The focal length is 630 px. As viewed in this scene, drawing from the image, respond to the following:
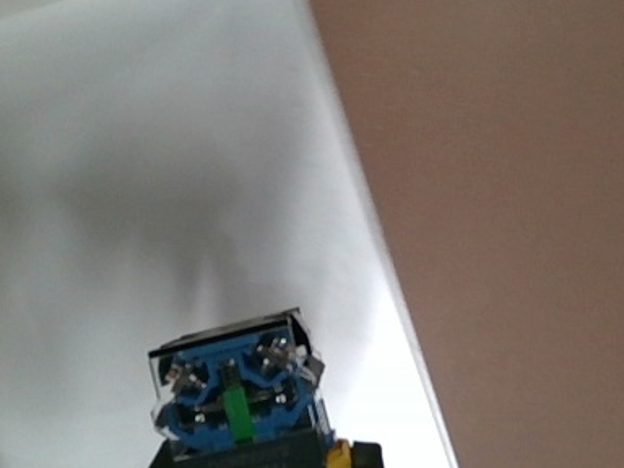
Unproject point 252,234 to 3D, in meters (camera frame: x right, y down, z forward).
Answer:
(-0.025, 0.000, 0.261)

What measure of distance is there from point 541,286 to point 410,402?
90mm

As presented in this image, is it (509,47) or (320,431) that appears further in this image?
(509,47)

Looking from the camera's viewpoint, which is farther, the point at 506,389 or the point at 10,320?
the point at 506,389

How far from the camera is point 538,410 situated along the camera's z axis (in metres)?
0.30

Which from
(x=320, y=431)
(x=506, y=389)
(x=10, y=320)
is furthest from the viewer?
(x=506, y=389)

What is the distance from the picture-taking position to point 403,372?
0.27 m

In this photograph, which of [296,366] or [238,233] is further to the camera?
[238,233]

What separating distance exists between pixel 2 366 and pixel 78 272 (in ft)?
0.17

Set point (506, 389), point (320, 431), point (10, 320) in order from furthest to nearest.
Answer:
point (506, 389), point (10, 320), point (320, 431)

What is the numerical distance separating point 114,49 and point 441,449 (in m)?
0.22

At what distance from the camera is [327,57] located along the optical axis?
277 millimetres

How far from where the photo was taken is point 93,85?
26.1 centimetres

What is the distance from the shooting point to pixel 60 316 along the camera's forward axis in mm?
259

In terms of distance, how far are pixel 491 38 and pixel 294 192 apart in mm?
124

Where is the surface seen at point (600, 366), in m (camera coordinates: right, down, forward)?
(0.144, 0.066, 0.310)

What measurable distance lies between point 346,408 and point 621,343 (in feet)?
0.50

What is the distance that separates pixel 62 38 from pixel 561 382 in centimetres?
27.6

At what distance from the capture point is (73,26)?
26.1 cm

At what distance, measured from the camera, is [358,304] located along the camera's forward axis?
0.861ft

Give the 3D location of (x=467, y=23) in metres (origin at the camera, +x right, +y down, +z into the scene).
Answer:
(0.072, -0.098, 0.293)

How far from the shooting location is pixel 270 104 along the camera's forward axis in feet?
0.86

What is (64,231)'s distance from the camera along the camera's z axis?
10.23 inches
